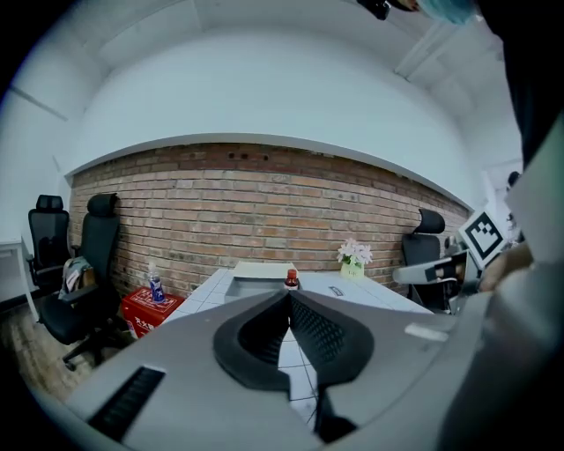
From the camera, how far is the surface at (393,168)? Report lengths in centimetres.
69.3 cm
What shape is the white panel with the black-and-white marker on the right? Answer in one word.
Square
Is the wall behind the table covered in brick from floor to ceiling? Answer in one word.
No
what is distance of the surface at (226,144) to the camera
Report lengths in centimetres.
66.6 cm
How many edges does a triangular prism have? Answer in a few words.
Nine edges
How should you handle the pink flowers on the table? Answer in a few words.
Gently, holding the pot, not the petals
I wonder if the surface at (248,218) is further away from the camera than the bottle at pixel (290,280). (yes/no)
Yes
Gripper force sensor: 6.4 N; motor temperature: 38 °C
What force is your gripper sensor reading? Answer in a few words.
6.4 N
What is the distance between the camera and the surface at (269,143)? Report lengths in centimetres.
63.4 cm
